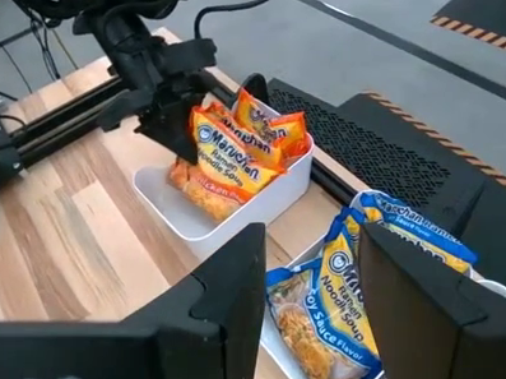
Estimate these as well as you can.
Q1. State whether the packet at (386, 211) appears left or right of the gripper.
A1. right

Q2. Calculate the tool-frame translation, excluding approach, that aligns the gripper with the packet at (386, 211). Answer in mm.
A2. right 104 mm; down 128 mm

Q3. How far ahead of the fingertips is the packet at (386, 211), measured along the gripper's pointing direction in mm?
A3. 278 mm

